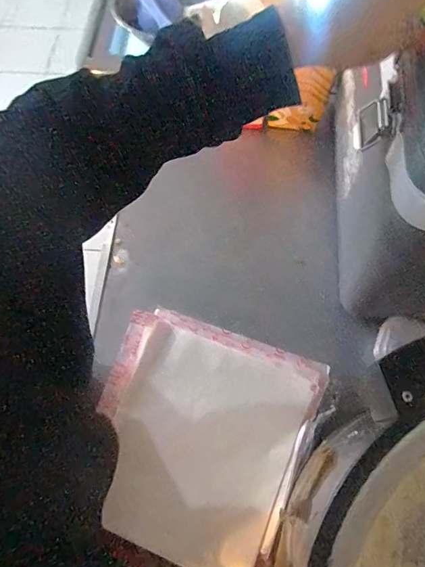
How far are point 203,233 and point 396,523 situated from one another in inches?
20.17

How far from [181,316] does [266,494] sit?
28.2 cm

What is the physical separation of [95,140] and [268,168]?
0.49 meters

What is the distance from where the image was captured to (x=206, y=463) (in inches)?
21.89

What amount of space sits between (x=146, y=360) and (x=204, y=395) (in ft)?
0.33

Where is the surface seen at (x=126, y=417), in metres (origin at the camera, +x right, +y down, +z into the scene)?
(-0.120, 0.192, 0.574)

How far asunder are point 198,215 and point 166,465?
41.1 centimetres

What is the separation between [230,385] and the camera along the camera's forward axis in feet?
1.90

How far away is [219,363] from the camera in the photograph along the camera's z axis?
0.58m

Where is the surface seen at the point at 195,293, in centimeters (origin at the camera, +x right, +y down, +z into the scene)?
(-2.7, 1.8, 68.7)

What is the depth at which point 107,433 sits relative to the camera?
0.38m

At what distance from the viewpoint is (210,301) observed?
0.68 meters

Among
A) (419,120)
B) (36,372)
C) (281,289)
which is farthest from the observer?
(281,289)

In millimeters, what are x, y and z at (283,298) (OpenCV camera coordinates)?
(122, 26, 658)

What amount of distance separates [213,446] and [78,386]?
0.27 m

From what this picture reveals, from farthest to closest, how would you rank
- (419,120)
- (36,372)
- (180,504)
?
(180,504), (36,372), (419,120)

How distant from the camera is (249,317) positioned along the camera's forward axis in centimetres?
66.6

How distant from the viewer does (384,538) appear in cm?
39.0

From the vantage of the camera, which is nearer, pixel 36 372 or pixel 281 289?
pixel 36 372

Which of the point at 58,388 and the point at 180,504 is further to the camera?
the point at 180,504

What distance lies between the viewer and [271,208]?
0.71m

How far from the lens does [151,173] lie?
1.117ft

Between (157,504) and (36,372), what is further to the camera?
(157,504)
